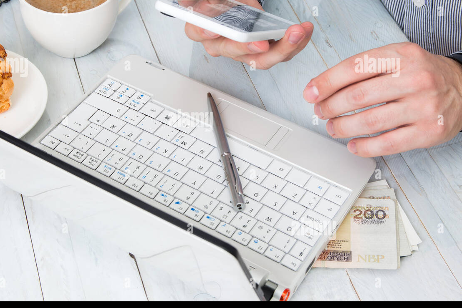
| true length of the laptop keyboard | 228 mm. |
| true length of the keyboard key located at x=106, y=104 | 35 mm. |
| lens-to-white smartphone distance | 561 mm. |
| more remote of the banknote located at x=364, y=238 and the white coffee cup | The white coffee cup. |
